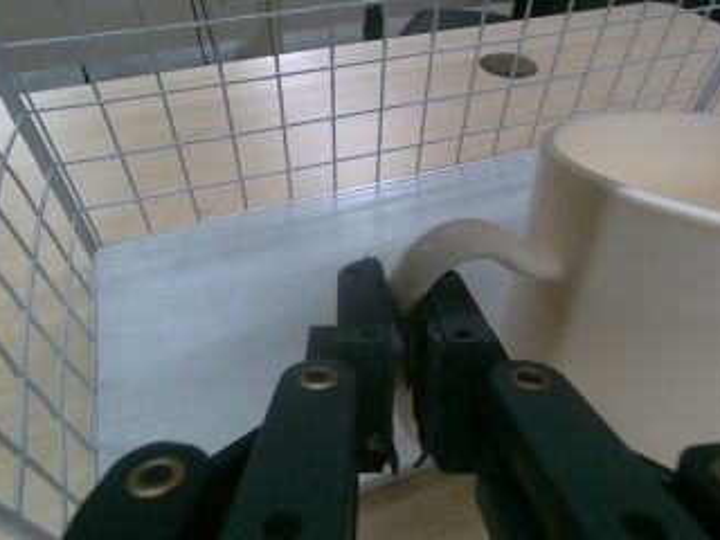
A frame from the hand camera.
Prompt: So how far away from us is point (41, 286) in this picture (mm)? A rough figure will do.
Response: around 243 millimeters

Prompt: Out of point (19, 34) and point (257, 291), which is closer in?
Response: point (257, 291)

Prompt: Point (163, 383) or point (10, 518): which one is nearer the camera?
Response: point (10, 518)

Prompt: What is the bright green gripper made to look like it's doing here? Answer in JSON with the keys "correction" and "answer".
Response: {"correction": "The gripper is black, not bright green.", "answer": "It has its two fingers on either side of a handle."}

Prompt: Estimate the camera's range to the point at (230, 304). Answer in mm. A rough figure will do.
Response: around 219 millimeters

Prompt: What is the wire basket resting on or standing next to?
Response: The wire basket is on a light wood-look surface.

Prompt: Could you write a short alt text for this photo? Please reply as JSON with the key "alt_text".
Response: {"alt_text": "A black robotic gripper closing around the handle of a cream mug in a wire basket"}

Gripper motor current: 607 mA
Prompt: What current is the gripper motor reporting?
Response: 607 mA

